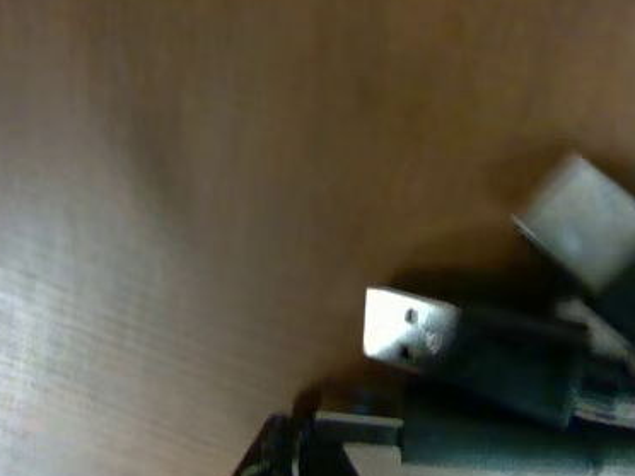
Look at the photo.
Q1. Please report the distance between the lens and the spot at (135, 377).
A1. about 10.1 cm

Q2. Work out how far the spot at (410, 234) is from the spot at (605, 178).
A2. about 2.7 cm

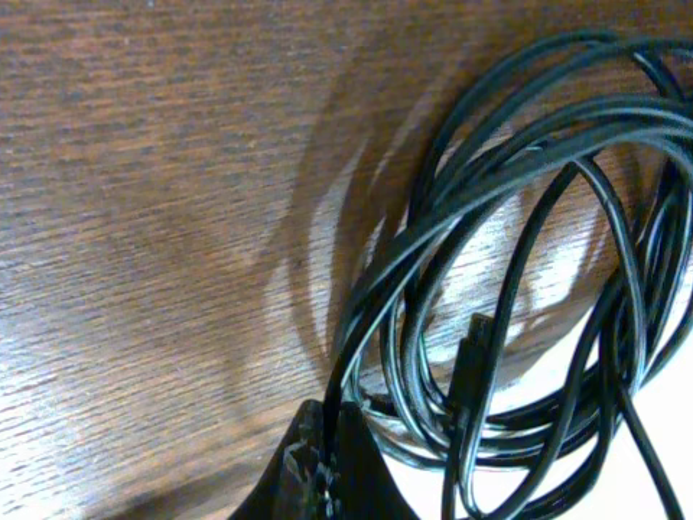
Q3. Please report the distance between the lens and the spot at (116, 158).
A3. about 7.8 cm

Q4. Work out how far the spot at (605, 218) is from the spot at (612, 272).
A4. about 1.9 cm

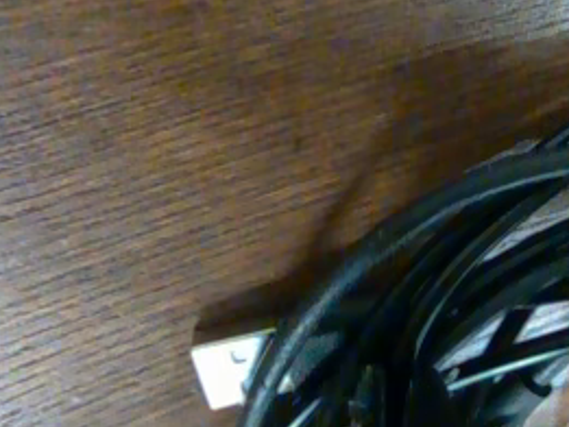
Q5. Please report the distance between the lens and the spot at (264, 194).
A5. about 9.9 cm

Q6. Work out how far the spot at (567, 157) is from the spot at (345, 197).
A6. about 3.3 cm

